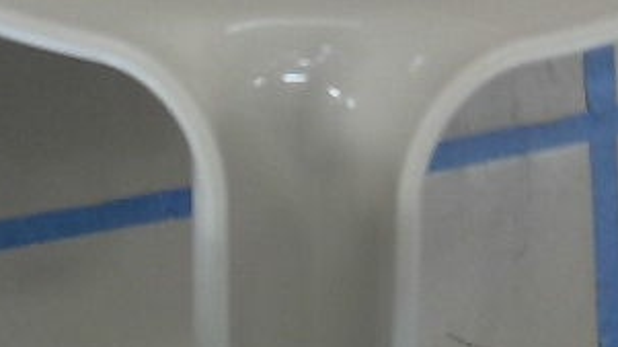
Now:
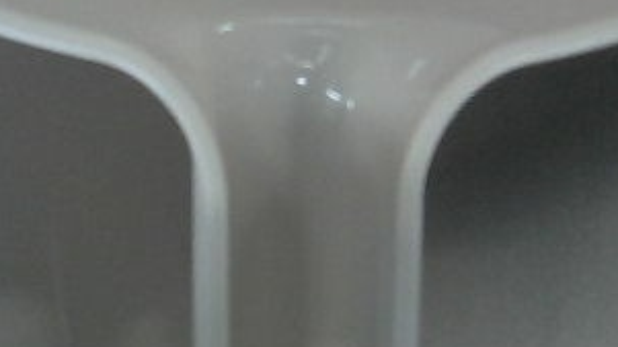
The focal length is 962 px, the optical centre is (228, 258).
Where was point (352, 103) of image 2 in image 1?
moved
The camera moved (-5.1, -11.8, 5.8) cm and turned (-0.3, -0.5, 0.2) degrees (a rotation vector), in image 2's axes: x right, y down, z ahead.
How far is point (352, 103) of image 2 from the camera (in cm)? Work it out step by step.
Same point in image 1: it moved, so can't triangulate
Estimated depth ≈ 15.1 cm
